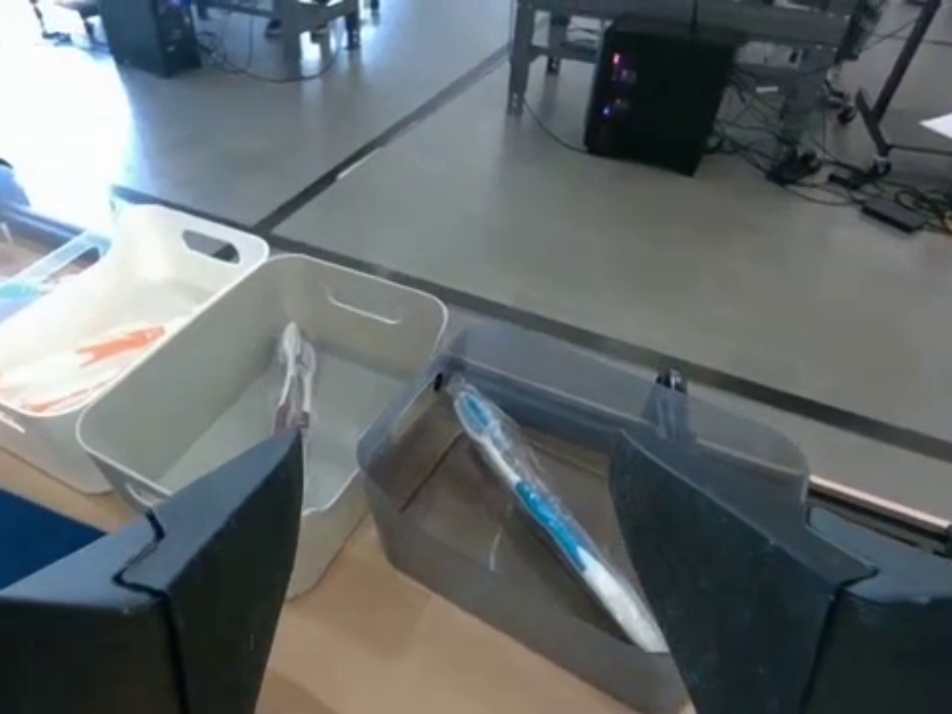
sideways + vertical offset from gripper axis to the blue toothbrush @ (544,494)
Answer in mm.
Right 63 millimeters and down 145 millimeters

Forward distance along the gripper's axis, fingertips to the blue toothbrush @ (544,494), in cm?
21.1 centimeters

